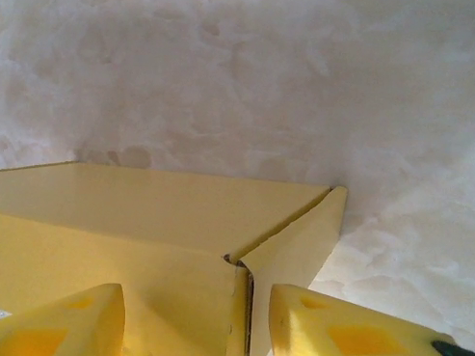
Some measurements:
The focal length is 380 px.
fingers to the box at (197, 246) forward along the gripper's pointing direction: 0.010 meters
